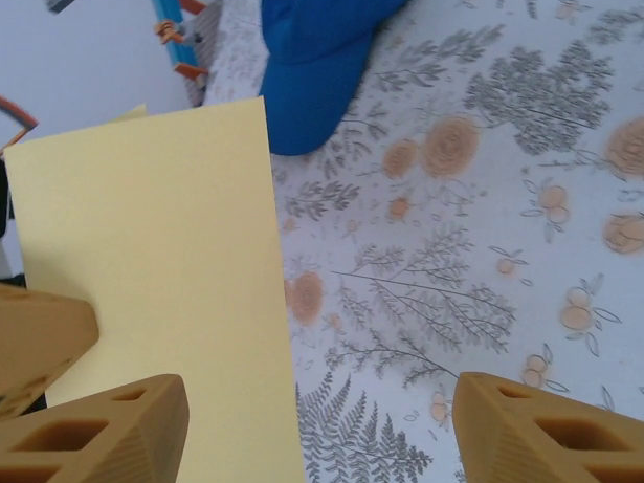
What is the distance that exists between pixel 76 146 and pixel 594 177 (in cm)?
22.8

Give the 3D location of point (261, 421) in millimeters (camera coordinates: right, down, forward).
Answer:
(-22, 65, 148)

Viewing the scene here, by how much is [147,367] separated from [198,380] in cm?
2.1

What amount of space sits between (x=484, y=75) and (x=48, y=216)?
0.808 feet

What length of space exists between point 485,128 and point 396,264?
0.103m

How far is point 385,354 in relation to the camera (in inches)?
11.07

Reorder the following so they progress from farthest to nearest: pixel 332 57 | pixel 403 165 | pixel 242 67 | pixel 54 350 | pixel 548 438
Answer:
pixel 242 67 → pixel 332 57 → pixel 403 165 → pixel 54 350 → pixel 548 438

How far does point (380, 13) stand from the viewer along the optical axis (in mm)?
311

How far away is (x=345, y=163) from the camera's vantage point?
0.348 meters

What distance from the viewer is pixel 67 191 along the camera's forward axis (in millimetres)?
157

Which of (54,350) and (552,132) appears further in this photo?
(552,132)

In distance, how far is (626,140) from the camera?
18.9cm

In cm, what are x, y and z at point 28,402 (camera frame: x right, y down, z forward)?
(-11.4, 6.3, 15.7)

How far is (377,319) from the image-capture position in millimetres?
292

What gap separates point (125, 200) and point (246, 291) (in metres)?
0.057

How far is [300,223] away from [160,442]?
0.314 m

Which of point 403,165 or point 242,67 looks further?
point 242,67

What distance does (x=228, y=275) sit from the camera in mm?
145

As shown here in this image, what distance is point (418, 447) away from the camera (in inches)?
9.79

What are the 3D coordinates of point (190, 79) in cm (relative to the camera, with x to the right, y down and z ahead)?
(-23.0, -28.3, 71.5)

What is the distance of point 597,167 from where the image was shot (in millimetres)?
197

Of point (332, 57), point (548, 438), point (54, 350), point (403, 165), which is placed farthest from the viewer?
point (332, 57)

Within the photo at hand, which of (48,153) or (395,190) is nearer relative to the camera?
(48,153)
